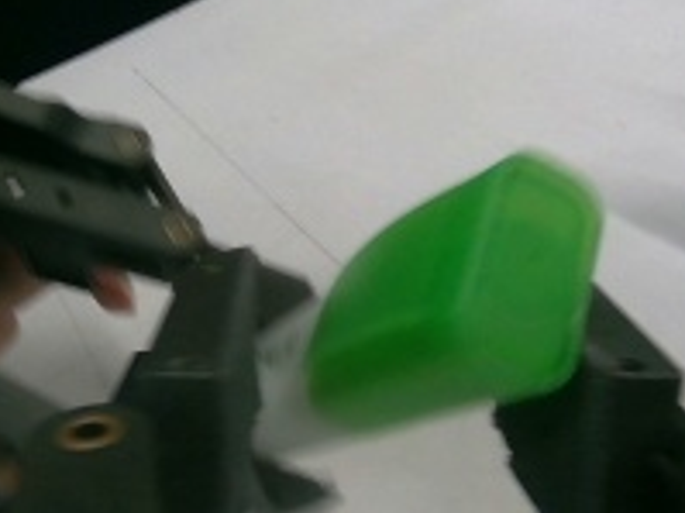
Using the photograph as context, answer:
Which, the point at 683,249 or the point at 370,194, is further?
the point at 370,194

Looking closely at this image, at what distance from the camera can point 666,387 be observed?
2.99 inches

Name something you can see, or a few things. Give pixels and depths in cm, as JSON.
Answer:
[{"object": "green cap", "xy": [449, 297], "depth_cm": 7.4}]

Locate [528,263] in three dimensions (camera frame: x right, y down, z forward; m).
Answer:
(0.019, 0.001, 0.077)

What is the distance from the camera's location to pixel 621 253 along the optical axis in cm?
24.8

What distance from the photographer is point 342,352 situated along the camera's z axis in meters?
0.086

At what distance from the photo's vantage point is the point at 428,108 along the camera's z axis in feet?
1.108

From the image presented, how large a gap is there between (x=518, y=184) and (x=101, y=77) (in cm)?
39.7

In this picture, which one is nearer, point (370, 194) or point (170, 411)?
point (170, 411)

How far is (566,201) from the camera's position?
8.1 cm

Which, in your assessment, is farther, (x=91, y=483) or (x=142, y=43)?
(x=142, y=43)

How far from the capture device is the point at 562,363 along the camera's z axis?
0.248ft

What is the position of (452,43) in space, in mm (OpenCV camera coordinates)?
(54, -106, 375)

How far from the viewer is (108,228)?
14.7 centimetres

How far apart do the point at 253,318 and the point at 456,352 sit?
0.029 metres

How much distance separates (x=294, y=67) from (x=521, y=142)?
0.466 ft

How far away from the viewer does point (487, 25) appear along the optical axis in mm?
380
